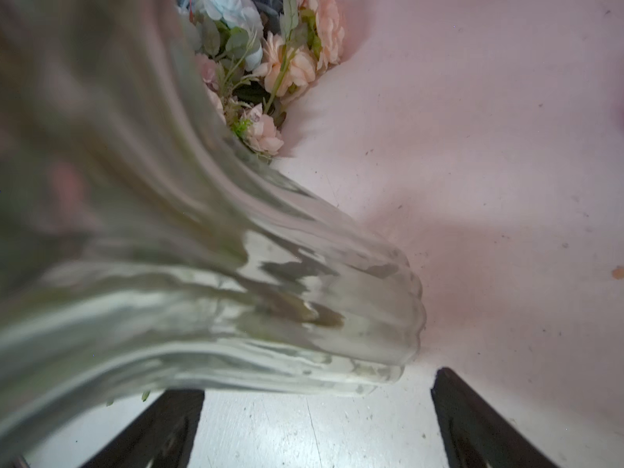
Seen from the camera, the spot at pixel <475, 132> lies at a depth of 20.8 cm.
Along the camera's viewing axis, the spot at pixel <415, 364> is 17.9 cm out.
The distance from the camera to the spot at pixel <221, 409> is 23.5 cm.
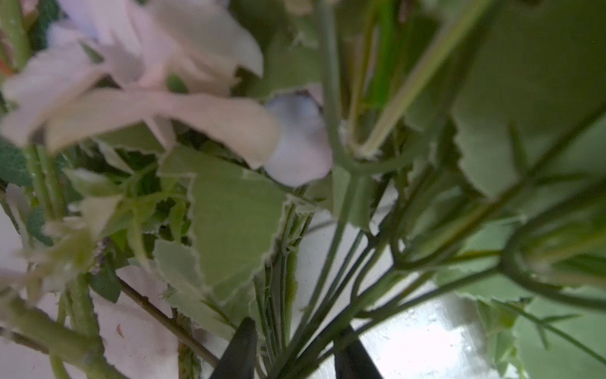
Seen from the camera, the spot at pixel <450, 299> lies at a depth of 13.0 cm.
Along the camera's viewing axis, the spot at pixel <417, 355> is 13.1 cm out.
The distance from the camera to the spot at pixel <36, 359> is 16.4 cm.
